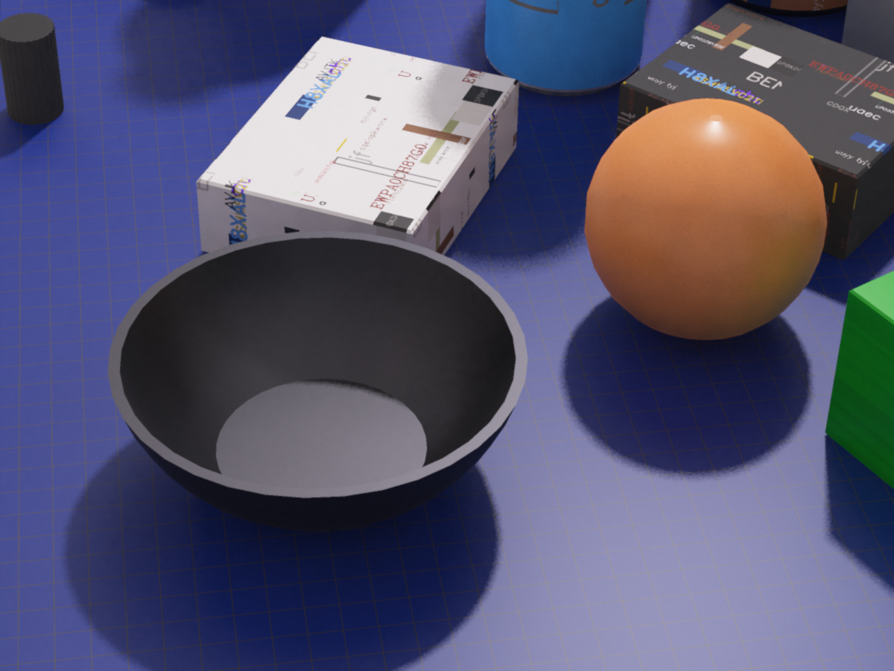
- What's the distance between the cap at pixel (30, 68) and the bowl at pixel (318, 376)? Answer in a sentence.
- It comes to 6.4 inches.
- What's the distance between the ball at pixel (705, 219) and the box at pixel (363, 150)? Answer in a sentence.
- It comes to 4.7 inches.
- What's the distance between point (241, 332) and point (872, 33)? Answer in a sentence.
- It comes to 10.2 inches.
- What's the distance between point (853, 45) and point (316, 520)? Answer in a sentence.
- It comes to 12.1 inches.
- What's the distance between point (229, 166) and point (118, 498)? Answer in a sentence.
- It comes to 4.6 inches.
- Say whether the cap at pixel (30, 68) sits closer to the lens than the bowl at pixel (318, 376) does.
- nope
